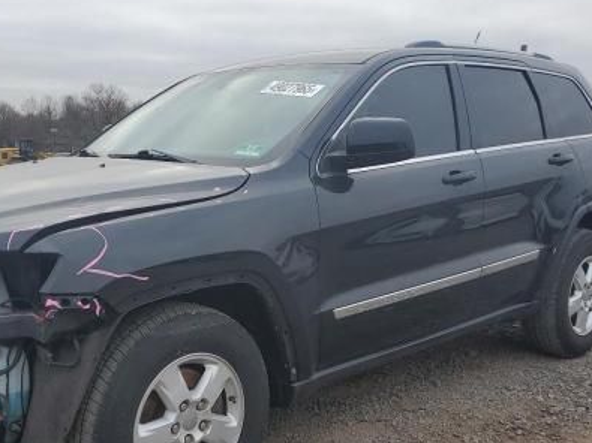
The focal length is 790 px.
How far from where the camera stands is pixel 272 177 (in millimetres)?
3315

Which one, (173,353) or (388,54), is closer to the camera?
(173,353)

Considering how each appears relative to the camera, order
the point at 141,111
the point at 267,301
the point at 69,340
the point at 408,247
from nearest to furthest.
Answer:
the point at 69,340, the point at 267,301, the point at 408,247, the point at 141,111

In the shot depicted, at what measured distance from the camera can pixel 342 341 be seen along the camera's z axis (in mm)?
3533

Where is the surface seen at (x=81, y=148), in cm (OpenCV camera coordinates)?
(-121, -41, 440)

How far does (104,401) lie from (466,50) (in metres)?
3.07

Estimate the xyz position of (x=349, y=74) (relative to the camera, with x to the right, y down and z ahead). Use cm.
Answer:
(25, -70, 387)

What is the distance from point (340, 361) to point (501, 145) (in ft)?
5.77

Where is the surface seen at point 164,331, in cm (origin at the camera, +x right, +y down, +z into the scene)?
(-47, 40, 281)

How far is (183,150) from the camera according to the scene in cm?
376

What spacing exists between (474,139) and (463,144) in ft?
0.39

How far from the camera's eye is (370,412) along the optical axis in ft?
14.0

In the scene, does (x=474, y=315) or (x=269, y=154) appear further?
(x=474, y=315)

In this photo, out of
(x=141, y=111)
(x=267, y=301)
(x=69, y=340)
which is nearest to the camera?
(x=69, y=340)

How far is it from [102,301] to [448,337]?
2.20 m

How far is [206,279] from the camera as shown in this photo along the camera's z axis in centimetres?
297

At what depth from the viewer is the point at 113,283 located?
2633mm

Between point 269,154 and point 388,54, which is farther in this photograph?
point 388,54

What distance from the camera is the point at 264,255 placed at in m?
3.14

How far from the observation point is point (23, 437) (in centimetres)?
264

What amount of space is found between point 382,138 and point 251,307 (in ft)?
3.09

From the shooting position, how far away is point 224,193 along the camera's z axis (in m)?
3.13

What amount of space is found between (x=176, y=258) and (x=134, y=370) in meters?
0.43
